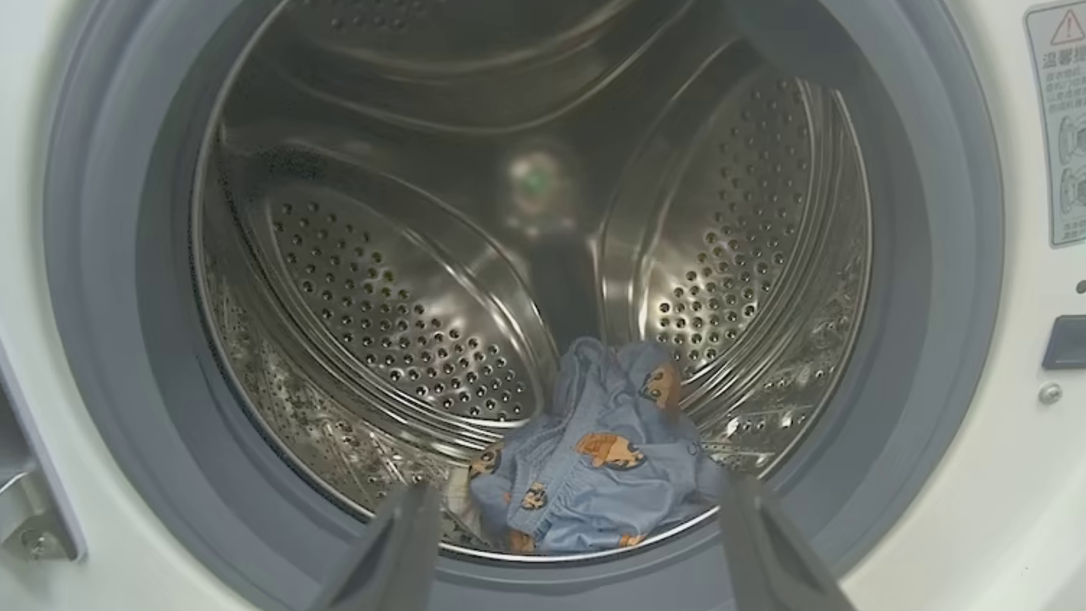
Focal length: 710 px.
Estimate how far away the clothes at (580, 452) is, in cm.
45.9
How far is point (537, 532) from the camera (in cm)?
41.5
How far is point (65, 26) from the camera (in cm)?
19.0
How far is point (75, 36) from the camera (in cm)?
19.1
